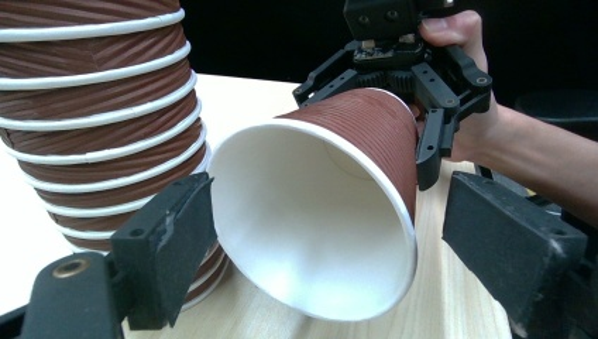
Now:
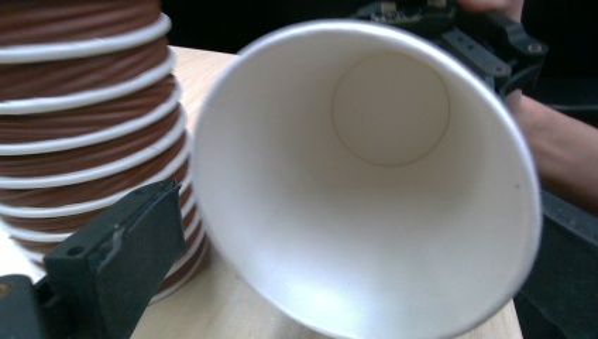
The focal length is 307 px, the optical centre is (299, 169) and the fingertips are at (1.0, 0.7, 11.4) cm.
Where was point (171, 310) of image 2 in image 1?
[201, 315]
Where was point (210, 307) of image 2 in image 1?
[234, 312]
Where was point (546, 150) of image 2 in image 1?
[528, 156]
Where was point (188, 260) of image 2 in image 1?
[213, 273]
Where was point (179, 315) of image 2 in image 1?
[209, 320]
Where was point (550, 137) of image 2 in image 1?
[531, 144]
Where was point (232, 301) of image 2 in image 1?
[252, 307]
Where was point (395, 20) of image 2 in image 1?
[372, 56]
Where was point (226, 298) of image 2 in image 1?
[247, 305]
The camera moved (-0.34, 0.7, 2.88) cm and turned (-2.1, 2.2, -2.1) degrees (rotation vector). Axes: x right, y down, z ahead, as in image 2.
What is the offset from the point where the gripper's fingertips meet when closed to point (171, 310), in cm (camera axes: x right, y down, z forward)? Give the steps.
Match in image 1: (201, 315)
Lens distortion: small, but the shift is too small to rely on once the turn is undone
Estimated depth ≈ 16.0 cm
Right of the camera = (x - centre x) × depth / focal length = (171 - 299) × 16.0 / 307 = -6.7 cm
Down from the camera = (y - centre y) × depth / focal length = (310 - 169) × 16.0 / 307 = 7.3 cm
From the fingertips = (right, down, depth) - fingertips = (-6.7, 7.3, 16.0) - (1.0, 0.7, 11.4) = (-7.7, 6.6, 4.6) cm
Would closing now pinch that exact spot? no
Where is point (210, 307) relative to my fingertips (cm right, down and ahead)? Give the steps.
Match in image 1: (234, 312)
Lens distortion: small
Corrected for the turn = (234, 312) rotated by (2.1, -2.2, 2.1) degrees = (218, 297)
Disparity in y = 297 - 307 = -10 px
Pixels from centre = 297 - 169 = 128 px
Depth = (focal length × move down - pixels from centre × move ahead) / disparity = (307 × 0.7 - 128 × 2.88) / (-10) = (214.9 - 368.64) / (-10) = -153.74 / (-10) = 15.4 cm
Right of the camera = (x - centre x) × depth / focal length = (210 - 299) × 15.4 / 307 = -4.5 cm
Down from the camera = (y - centre y) × depth / focal length = (307 - 169) × 15.4 / 307 = 6.9 cm
From the fingertips = (right, down, depth) - fingertips = (-4.5, 6.9, 15.4) - (1.0, 0.7, 11.4) = (-5.5, 6.2, 4.0) cm
Would closing now pinch that exact spot? no
